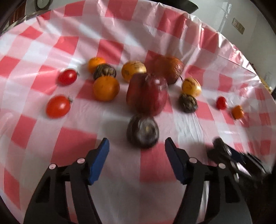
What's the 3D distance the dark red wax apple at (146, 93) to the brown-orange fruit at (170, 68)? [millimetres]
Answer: 104
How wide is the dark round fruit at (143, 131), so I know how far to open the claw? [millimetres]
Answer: 40
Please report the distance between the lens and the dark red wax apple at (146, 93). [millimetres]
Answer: 126
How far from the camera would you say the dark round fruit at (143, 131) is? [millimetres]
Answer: 119
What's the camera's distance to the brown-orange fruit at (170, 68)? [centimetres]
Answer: 18.8
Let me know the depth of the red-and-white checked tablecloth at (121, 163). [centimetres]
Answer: 11.4
